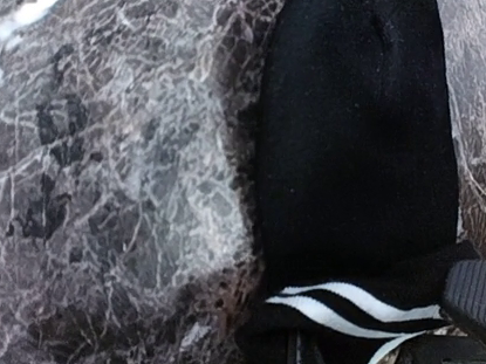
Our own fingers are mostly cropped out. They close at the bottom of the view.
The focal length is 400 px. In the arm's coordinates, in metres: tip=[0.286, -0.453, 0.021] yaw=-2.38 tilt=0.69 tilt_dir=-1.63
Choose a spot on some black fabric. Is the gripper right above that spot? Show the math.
Black fabric: at (356, 179)
Where the gripper would land: (274, 340)
Gap right in the image ≈ 0.024 m
Gap up in the image ≈ 0.042 m
Image right, in the arm's axes = (cos(yaw), sin(yaw)) = (cos(-2.38), sin(-2.38)) = (-0.724, -0.690)
Image up, in the arm's axes = (-sin(yaw), cos(yaw)) = (0.690, -0.724)
Move = gap right × image right + gap up × image up = 0.024 × (-0.724, -0.690) + 0.042 × (0.690, -0.724) = (0.012, -0.047) m
Target = tip + move = (0.286, -0.453) + (0.012, -0.047) = (0.298, -0.500) m
Length of the move = √(0.012² + (-0.047)²) = 0.049 m
Lined up (within 0.02 m)? 0.049 ≥ 0.02, so no
